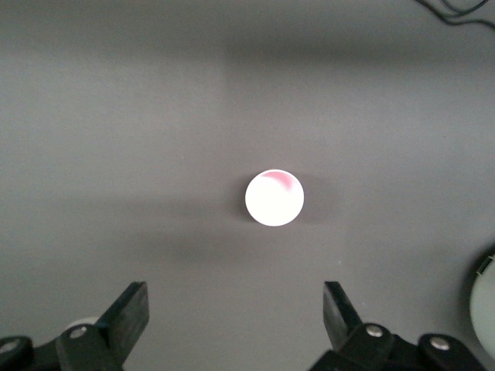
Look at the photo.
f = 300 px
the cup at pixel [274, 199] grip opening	90 millimeters
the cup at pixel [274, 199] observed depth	470 millimeters
